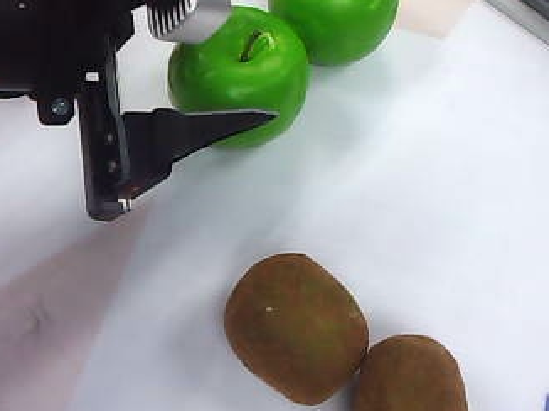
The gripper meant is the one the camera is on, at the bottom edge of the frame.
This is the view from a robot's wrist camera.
What's the camera's distance to the kiwis? About 35.4cm.
What's the distance between the gripper's fingertips and the paper sheet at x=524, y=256? About 37.4cm.
